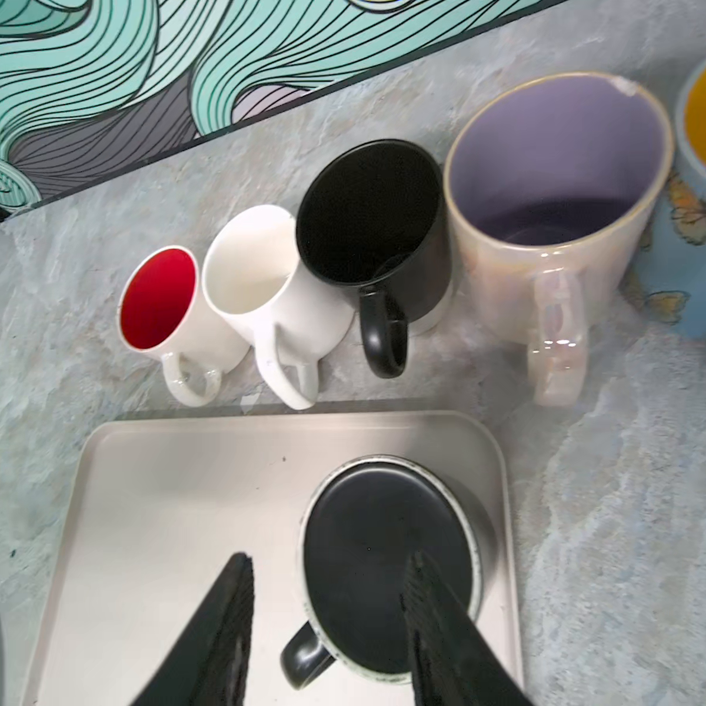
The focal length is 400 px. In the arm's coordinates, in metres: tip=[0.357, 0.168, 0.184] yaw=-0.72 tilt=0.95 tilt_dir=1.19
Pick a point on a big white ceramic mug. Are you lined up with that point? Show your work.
Big white ceramic mug: pixel (284, 310)
Where the gripper would land if lowered vertically: (443, 546)
Error right in the image ≈ -0.072 m
Error up in the image ≈ 0.132 m
Image right, in the arm's axes = (cos(yaw), sin(yaw)) = (cos(-0.72), sin(-0.72)) = (0.752, -0.659)
Image up, in the arm's axes = (-sin(yaw), cos(yaw)) = (0.659, 0.752)
Move = error right × image right + error up × image up = -0.072 × (0.752, -0.659) + 0.132 × (0.659, 0.752) = (0.033, 0.147) m
Target = tip + move = (0.357, 0.168) + (0.033, 0.147) = (0.390, 0.315) m
Distance to move = √(0.033² + 0.147²) = 0.151 m
Lined up (within 0.02 m)? 0.151 ≥ 0.02, so no
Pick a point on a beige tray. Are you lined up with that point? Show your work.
Beige tray: pixel (190, 491)
Where the gripper would land if lowered vertically: (443, 546)
Error right in the image ≈ -0.202 m
Error up in the image ≈ 0.038 m
Image right, in the arm's axes = (cos(yaw), sin(yaw)) = (cos(-0.72), sin(-0.72)) = (0.752, -0.659)
Image up, in the arm's axes = (-sin(yaw), cos(yaw)) = (0.659, 0.752)
Move = error right × image right + error up × image up = -0.202 × (0.752, -0.659) + 0.038 × (0.659, 0.752) = (-0.127, 0.162) m
Target = tip + move = (0.357, 0.168) + (-0.127, 0.162) = (0.230, 0.330) m
Distance to move = √((-0.127)² + 0.162²) = 0.206 m
Lined up (within 0.02 m)? 0.206 ≥ 0.02, so no
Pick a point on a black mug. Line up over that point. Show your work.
Black mug: pixel (370, 224)
Where the gripper would land if lowered vertically: (443, 546)
Error right in the image ≈ -0.018 m
Error up in the image ≈ 0.196 m
Image right, in the arm's axes = (cos(yaw), sin(yaw)) = (cos(-0.72), sin(-0.72)) = (0.752, -0.659)
Image up, in the arm's axes = (-sin(yaw), cos(yaw)) = (0.659, 0.752)
Move = error right × image right + error up × image up = -0.018 × (0.752, -0.659) + 0.196 × (0.659, 0.752) = (0.116, 0.159) m
Target = tip + move = (0.357, 0.168) + (0.116, 0.159) = (0.473, 0.327) m
Distance to move = √(0.116² + 0.159²) = 0.197 m
Lined up before moving (within 0.02 m)? 0.197 ≥ 0.02, so no
